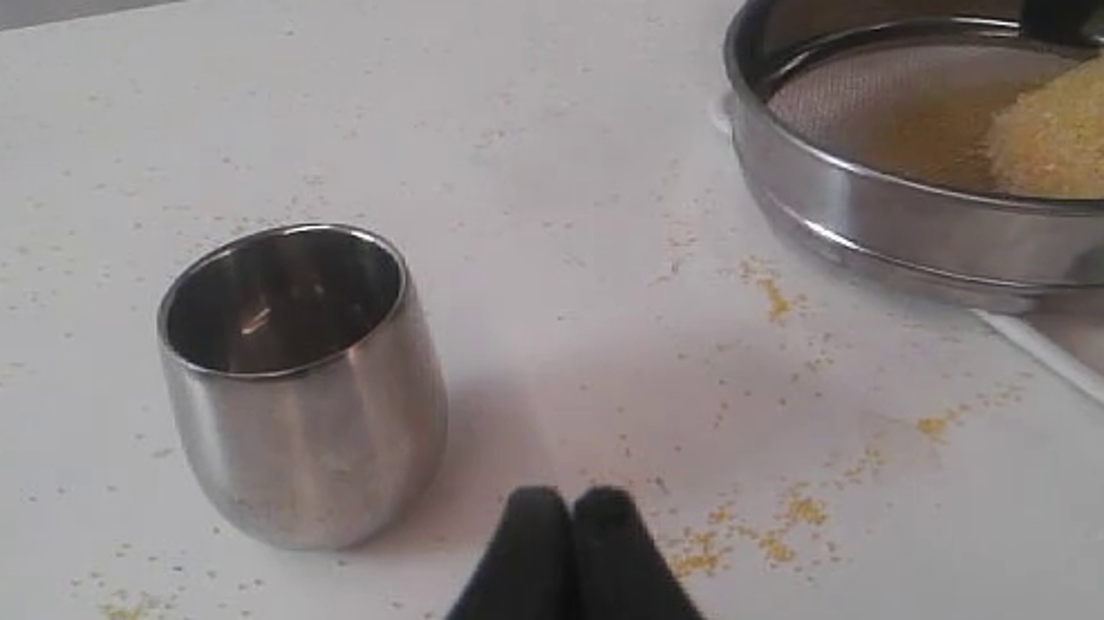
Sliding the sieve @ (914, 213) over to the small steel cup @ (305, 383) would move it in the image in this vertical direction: down.
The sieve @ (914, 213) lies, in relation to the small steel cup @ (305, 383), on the right side of it in the image.
